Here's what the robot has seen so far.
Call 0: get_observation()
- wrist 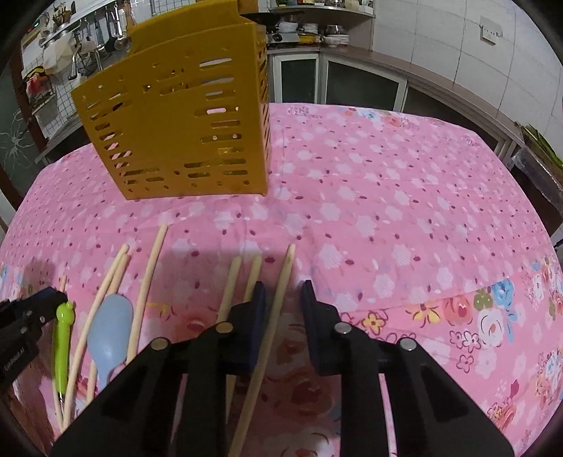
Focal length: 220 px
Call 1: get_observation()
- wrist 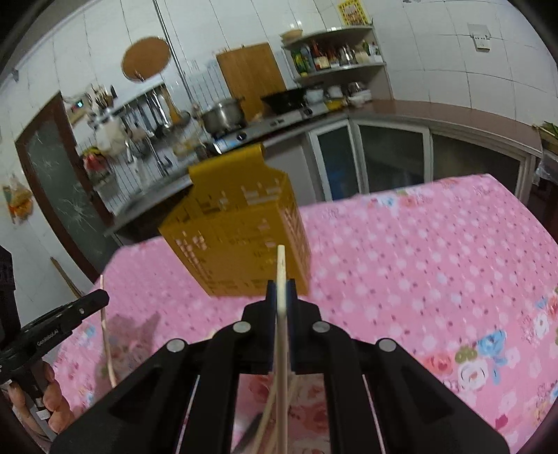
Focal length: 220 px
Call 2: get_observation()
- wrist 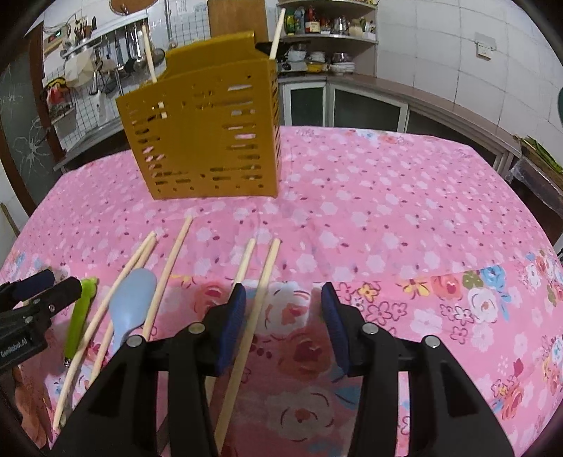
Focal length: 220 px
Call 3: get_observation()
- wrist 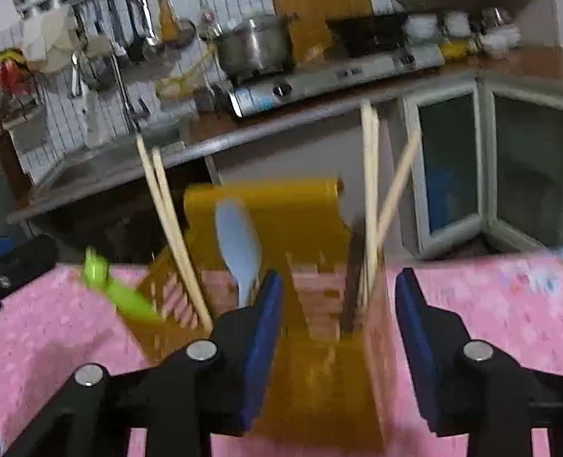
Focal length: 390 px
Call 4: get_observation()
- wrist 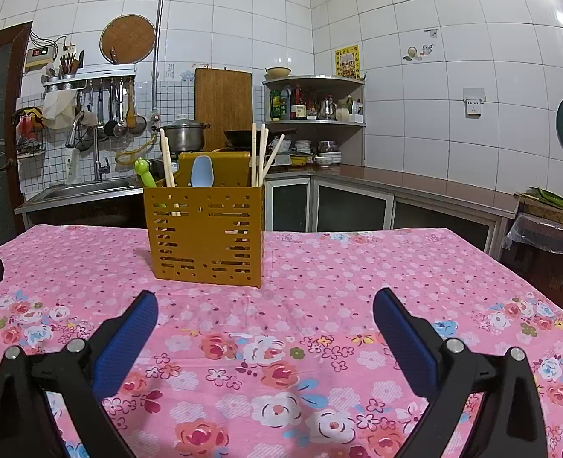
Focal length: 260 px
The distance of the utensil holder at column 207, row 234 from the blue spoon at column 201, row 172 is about 4 in.
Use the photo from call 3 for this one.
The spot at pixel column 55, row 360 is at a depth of 14 in.
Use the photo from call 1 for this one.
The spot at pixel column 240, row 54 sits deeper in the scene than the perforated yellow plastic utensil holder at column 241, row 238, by 37 in.
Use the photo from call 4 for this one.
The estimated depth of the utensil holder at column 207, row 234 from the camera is 12 in.
